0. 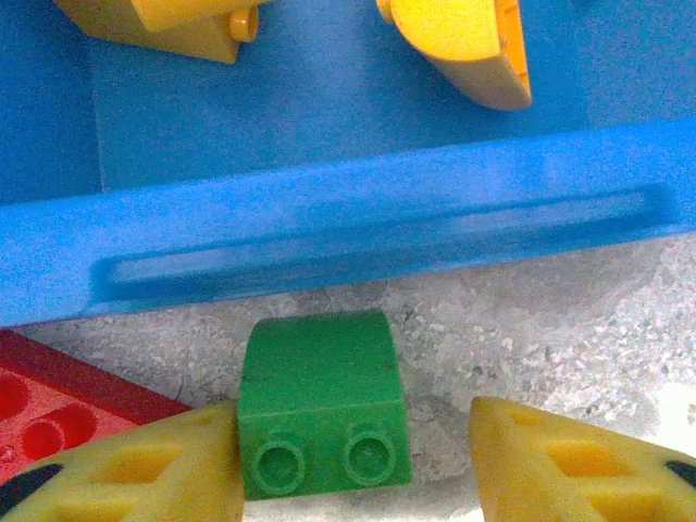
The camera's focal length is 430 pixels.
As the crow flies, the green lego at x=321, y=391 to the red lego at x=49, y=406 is 6.0cm.
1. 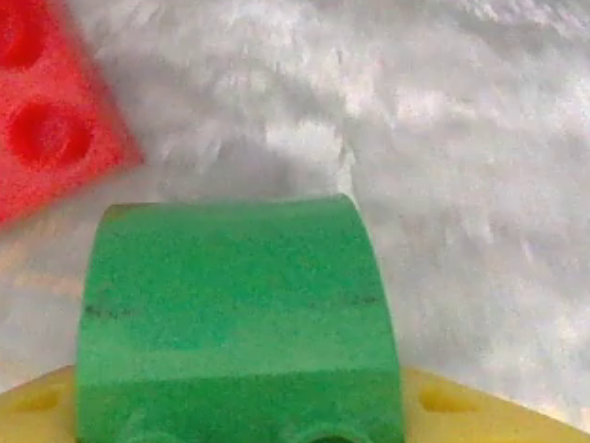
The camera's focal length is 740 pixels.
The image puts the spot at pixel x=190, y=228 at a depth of 9.4cm.
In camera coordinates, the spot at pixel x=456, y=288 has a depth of 12.3cm.
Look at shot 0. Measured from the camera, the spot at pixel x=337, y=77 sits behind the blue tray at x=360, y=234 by 5.3cm.
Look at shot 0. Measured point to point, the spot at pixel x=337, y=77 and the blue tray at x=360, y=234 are 6.9cm apart.
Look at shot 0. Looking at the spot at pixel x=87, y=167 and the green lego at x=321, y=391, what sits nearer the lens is the green lego at x=321, y=391.
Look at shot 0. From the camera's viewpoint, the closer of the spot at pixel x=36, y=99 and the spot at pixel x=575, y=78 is the spot at pixel x=36, y=99.
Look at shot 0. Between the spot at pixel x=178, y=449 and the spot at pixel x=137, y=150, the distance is 7.4cm.
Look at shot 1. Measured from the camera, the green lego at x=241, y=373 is 7.8cm away.
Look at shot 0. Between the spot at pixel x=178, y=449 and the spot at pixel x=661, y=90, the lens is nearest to the spot at pixel x=178, y=449.
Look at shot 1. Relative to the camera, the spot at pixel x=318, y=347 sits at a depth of 8.0cm.
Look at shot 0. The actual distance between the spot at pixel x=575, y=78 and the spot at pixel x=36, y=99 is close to 12.5cm.
